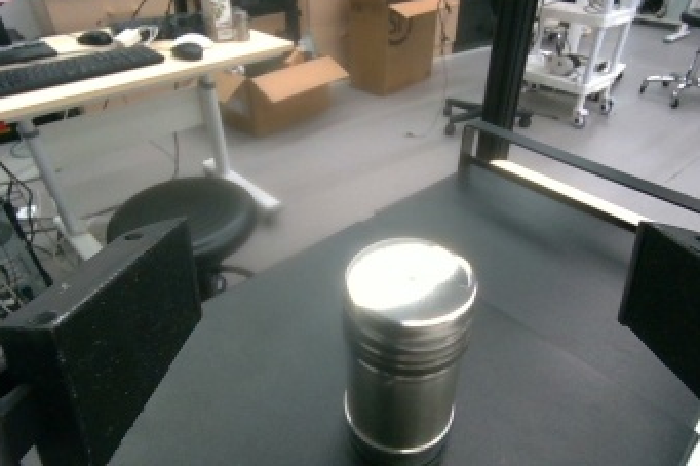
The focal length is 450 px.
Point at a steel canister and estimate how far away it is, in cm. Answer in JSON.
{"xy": [407, 347], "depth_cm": 12.3}
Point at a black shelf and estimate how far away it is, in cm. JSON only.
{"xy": [563, 282], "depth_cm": 24.6}
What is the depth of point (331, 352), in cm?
20.5
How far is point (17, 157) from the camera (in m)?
2.03
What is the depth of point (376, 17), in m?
2.45
